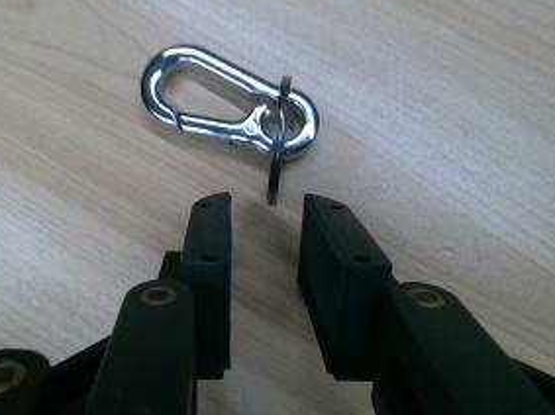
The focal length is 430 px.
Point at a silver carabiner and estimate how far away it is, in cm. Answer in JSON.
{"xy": [244, 132], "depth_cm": 11.4}
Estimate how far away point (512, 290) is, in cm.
11.0
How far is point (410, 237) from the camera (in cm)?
11.2
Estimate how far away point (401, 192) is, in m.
0.113
